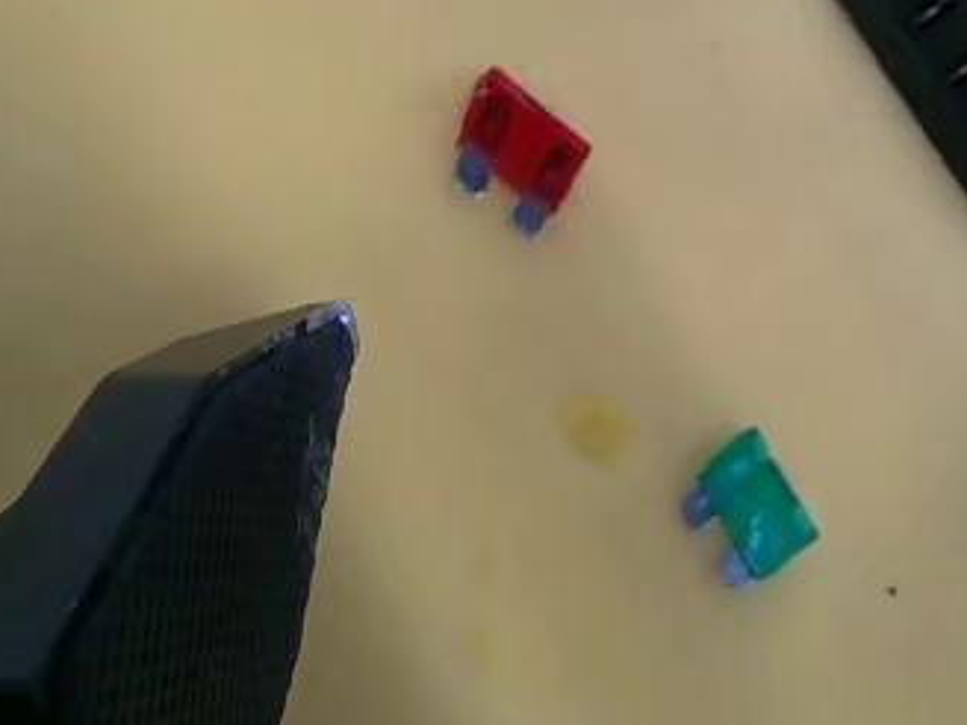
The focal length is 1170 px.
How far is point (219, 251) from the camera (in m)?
0.119
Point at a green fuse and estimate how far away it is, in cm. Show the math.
Location: (753, 499)
Edge pixels: (711, 456), (781, 569)
Span in pixels = sqrt((781 - 711)^2 + (569 - 456)^2) = 133 px
Physical span: about 1.7 cm
Depth = focal length * physical span / span in pixels = 1170 * 1.7 / 133 = 15.0 cm
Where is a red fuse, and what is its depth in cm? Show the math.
Location: (526, 145)
Edge pixels: (463, 113), (570, 192)
Span in pixels = sqrt((570 - 463)^2 + (192 - 113)^2) = 133 px
Physical span: about 1.7 cm
Depth = focal length * physical span / span in pixels = 1170 * 1.7 / 133 = 15.0 cm
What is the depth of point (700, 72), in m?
0.198
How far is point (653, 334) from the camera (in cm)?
15.9
